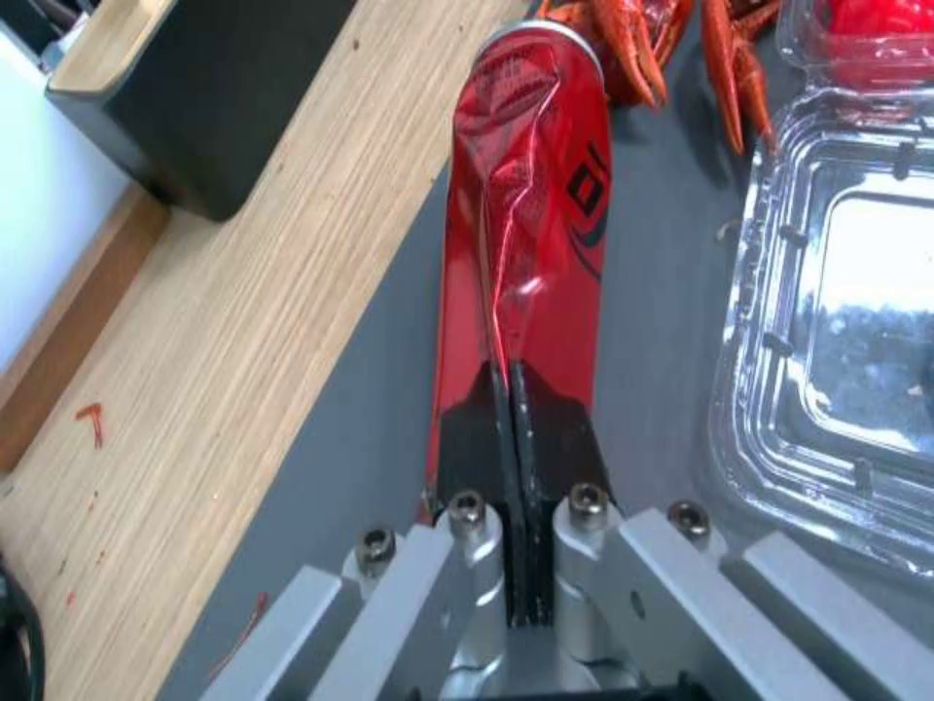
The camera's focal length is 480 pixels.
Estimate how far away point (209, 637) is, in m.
0.212
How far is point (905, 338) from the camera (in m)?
0.146
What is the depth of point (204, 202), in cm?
30.0
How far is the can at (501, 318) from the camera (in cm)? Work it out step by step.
True span: about 5.6 cm
Edge pixels: (439, 314), (596, 326)
Span in the image = sqrt((596 - 439)^2 + (326 - 314)^2) = 157 px
Distance from the camera = focal length * true span / span in the image = 480 * 5.6 / 157 = 17.1 cm
